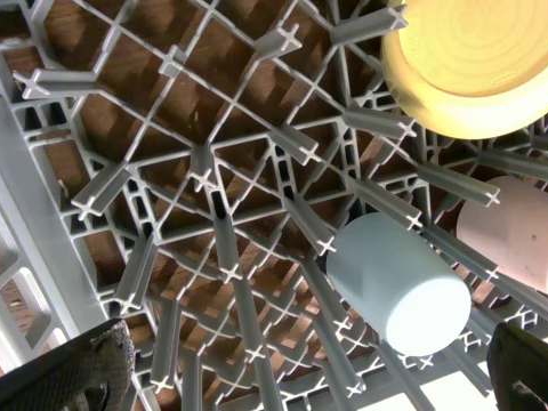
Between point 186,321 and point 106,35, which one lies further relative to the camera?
point 186,321

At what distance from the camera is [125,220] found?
26.0 centimetres

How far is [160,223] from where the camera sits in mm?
256

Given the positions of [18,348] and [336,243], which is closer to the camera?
[18,348]

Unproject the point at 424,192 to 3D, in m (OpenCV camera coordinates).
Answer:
(0.120, -0.011, 0.288)

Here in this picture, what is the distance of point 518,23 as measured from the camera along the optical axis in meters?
0.17

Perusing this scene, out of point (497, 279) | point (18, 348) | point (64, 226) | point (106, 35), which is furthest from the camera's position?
point (497, 279)

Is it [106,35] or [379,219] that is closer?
[106,35]

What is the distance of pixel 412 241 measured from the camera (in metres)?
0.24

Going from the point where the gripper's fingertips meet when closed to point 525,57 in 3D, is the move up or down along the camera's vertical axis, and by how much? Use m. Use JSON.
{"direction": "up", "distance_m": 0.106}

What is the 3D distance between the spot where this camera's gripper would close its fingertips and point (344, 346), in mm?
259

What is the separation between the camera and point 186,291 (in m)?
0.29

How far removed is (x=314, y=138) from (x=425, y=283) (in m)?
0.12

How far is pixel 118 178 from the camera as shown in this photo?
22.2 centimetres

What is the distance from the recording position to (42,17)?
218 millimetres

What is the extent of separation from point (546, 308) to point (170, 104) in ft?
1.00

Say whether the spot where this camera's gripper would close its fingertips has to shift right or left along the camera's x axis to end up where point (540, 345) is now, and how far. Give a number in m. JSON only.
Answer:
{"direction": "right", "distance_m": 0.048}

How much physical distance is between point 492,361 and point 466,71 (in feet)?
0.49

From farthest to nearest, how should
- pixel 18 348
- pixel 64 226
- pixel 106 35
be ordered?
pixel 64 226 > pixel 106 35 > pixel 18 348

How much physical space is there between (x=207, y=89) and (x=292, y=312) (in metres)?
0.18

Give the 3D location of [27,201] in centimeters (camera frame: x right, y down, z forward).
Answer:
(-13.5, -0.2, 21.5)

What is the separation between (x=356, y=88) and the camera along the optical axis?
0.26 meters

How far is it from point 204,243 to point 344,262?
10.2cm

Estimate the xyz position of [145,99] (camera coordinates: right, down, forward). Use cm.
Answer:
(-8.3, -6.9, 24.8)

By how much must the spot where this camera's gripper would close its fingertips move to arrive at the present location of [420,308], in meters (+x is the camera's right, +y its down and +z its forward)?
(0.077, 0.025, 0.112)

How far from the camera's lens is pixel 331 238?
0.20 meters

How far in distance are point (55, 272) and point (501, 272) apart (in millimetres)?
297
